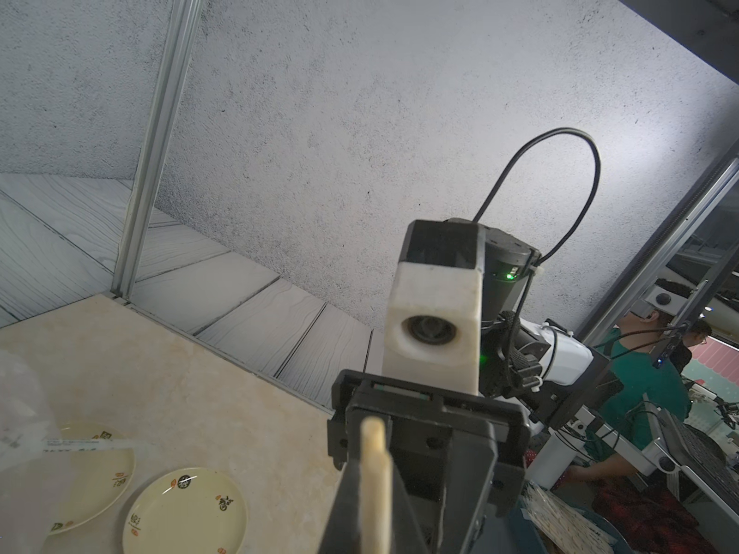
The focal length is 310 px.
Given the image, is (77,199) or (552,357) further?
(77,199)

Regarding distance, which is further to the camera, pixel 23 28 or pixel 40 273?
pixel 40 273

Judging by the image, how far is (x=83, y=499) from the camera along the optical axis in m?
0.367

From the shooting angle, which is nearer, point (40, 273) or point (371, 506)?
point (371, 506)

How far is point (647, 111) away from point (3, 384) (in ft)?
3.072

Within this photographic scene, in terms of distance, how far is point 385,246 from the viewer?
0.688 meters

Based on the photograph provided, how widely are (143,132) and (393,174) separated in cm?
50.6

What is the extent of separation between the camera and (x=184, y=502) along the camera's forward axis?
1.367ft

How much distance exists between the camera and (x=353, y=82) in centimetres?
61.0

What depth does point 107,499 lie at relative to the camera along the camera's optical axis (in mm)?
379

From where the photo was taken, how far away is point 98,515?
1.176ft

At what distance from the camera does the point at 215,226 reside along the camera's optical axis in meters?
0.703

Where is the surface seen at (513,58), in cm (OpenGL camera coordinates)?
(25.8, 36.6, -58.3)

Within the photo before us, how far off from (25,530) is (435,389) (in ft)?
0.974

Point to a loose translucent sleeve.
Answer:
(94, 443)

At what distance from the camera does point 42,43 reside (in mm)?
411

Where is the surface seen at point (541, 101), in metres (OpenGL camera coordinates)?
(0.316, 0.302, -0.597)

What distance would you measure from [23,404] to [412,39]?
705 millimetres
